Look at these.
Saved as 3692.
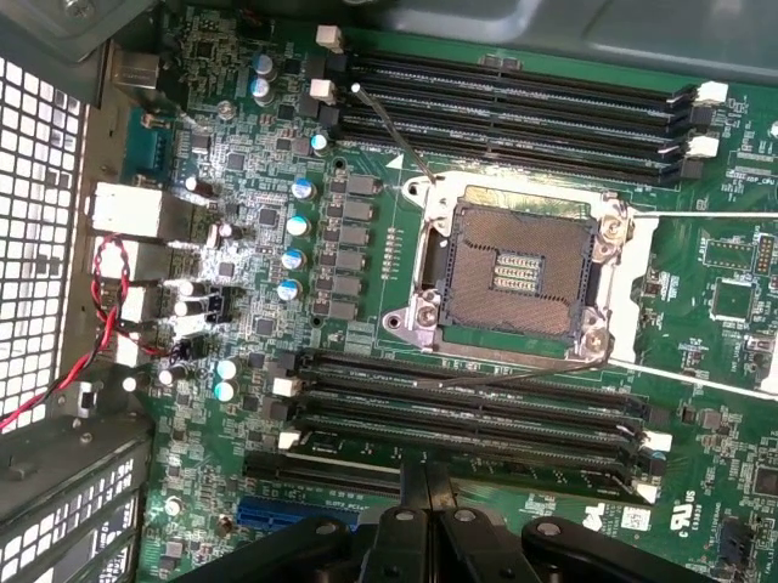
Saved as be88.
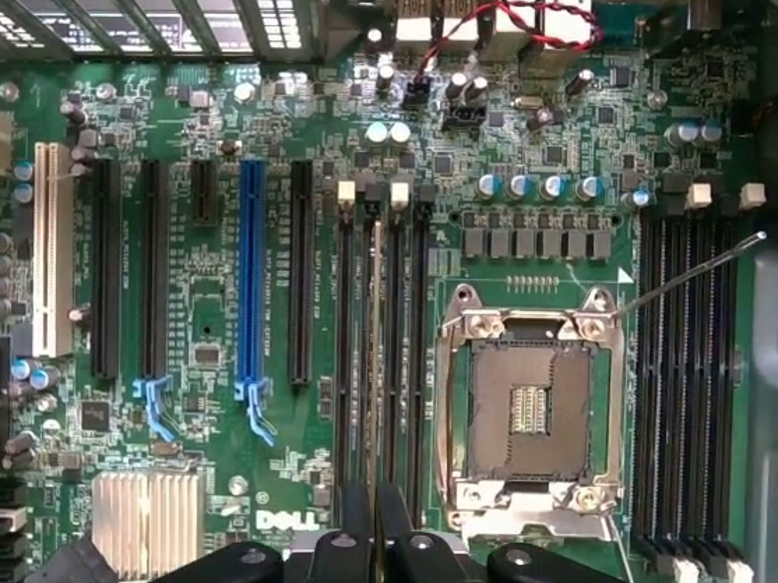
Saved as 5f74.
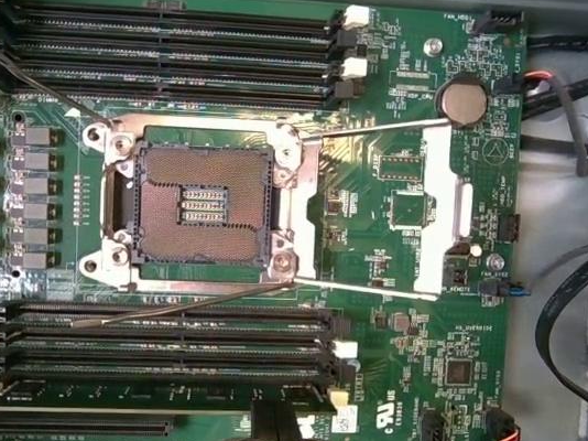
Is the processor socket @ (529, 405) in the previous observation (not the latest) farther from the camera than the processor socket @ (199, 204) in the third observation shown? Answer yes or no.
yes
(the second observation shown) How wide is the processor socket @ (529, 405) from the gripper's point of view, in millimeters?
approx. 78 mm
